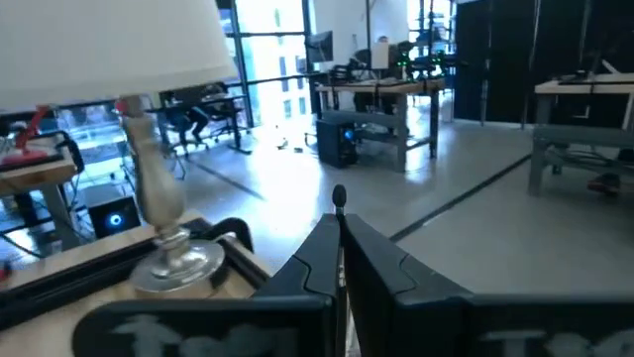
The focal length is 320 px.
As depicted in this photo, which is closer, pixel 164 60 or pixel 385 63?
pixel 164 60

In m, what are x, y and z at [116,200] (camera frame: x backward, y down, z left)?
(-1.856, 0.145, 1.152)

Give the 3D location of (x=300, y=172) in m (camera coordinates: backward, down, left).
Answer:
(-3.489, -0.041, 0.156)

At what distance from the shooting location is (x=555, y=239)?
73.79 inches

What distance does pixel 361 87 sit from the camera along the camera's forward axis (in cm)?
323.7

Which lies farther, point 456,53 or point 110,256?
point 456,53

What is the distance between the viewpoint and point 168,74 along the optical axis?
29.2 centimetres

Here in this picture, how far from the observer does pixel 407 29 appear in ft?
12.727

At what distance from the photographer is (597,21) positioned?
325.2 centimetres

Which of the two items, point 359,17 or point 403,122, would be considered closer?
point 403,122

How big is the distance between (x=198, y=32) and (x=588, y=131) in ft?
8.428

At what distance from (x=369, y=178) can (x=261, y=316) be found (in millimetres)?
3151

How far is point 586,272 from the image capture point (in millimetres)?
1590

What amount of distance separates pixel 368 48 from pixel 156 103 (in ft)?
8.406

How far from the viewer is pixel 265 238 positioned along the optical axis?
223.8 centimetres

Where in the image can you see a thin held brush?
[340, 198]

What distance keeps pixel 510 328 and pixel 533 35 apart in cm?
493.5

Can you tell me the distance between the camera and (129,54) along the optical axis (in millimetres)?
276
